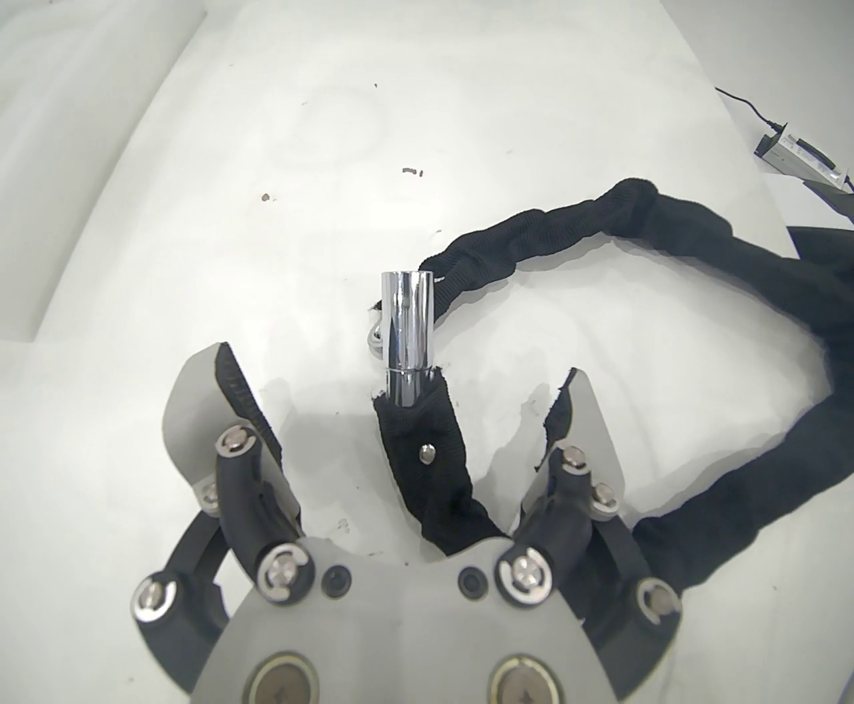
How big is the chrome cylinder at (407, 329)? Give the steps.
True size ≈ 4.8 cm
Endpoints: (407, 271), (407, 407)
Size in pixels = 407 - 271 = 136 px
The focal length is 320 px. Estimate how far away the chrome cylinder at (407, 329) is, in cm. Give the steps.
Distance from the camera = focal length × true size / size in pixels = 320 × 4.8 / 136 = 11.3 cm
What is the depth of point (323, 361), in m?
0.146
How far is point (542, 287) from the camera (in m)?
0.151
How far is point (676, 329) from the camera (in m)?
0.143
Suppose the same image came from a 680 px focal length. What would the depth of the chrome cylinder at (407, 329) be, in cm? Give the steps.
Distance from the camera = focal length × true size / size in pixels = 680 × 4.8 / 136 = 24.0 cm
